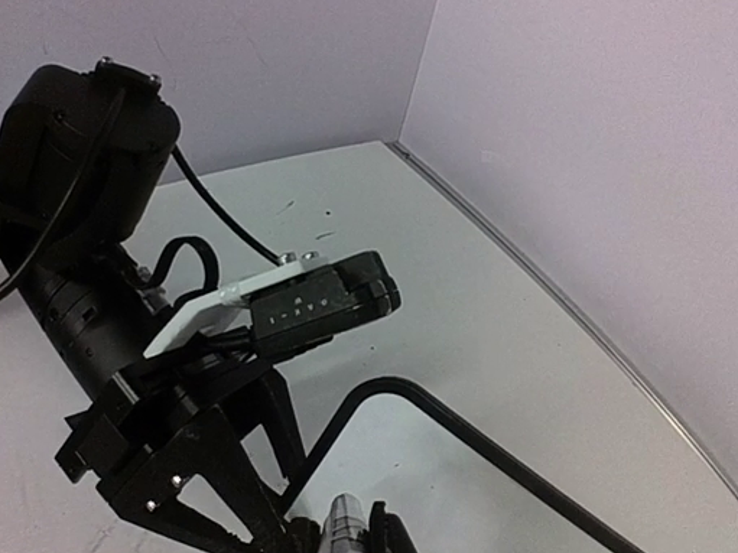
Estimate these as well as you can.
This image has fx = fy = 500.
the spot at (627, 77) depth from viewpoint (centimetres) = 43.2
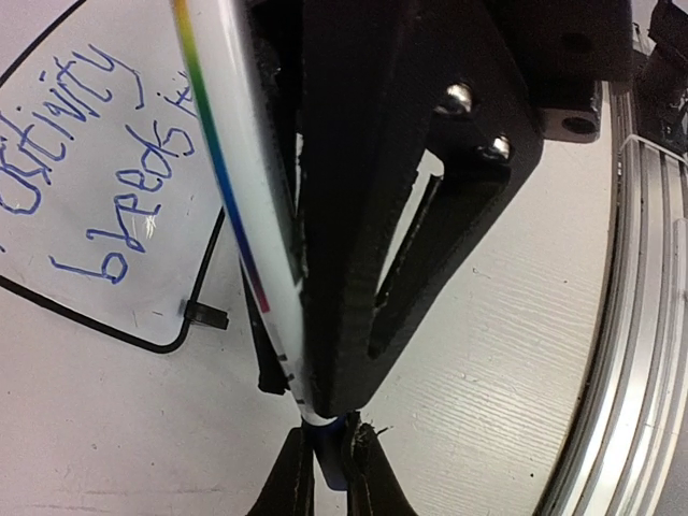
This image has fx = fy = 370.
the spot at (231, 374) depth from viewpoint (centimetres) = 25.9
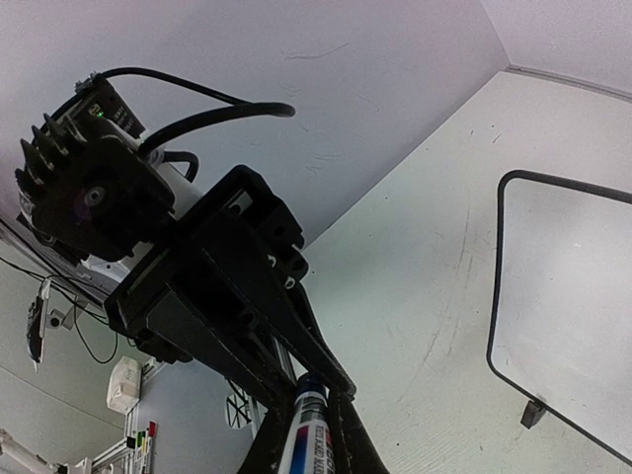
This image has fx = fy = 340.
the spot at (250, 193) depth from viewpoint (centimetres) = 15.9
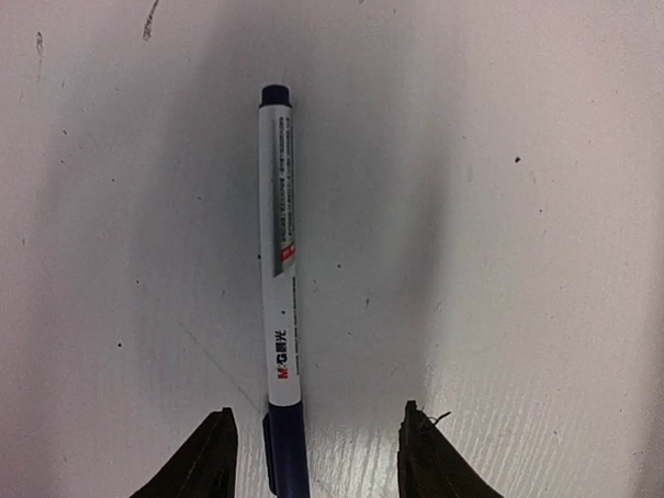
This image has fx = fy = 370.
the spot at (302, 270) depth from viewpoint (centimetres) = 11.8
